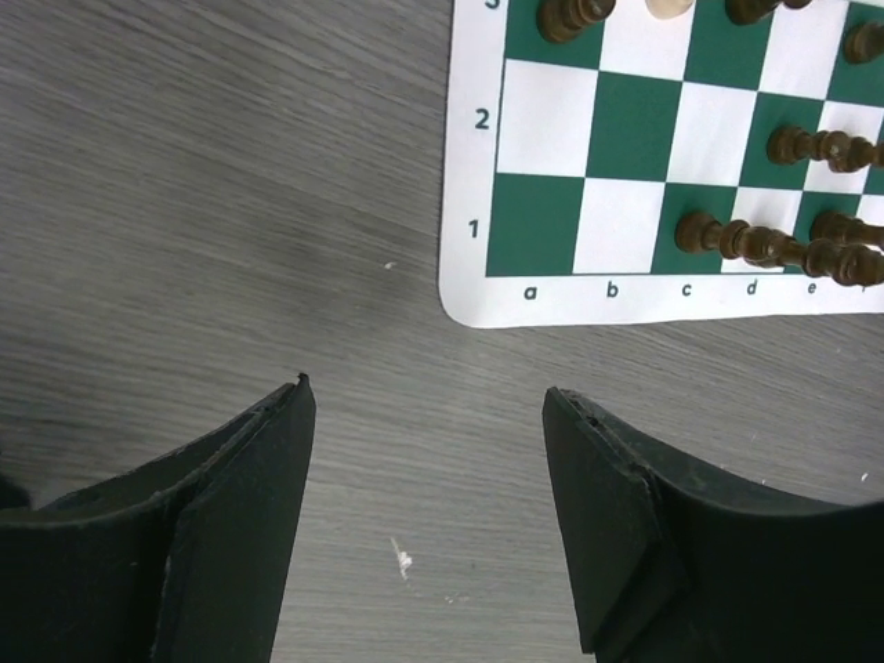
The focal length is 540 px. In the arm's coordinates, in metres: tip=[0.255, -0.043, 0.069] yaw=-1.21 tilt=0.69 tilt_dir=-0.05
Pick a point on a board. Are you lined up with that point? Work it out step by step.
Board: at (584, 141)
Spot straight below the gripper: (386, 349)
Gap right in the image ~ 0.075 m
Gap up in the image ~ 0.073 m
Image right, in the arm's axes = (cos(yaw), sin(yaw)) = (cos(-1.21), sin(-1.21)) = (0.353, -0.936)
Image up, in the arm's axes = (-sin(yaw), cos(yaw)) = (0.936, 0.353)
Move = gap right * image right + gap up * image up = 0.075 * (0.353, -0.936) + 0.073 * (0.936, 0.353) = (0.095, -0.044) m
Target = tip + move = (0.255, -0.043) + (0.095, -0.044) = (0.350, -0.087) m
Distance to move = sqrt(0.095**2 + (-0.044)**2) = 0.105 m
Lined up (within 0.02 m)? 0.105 >= 0.02, so no
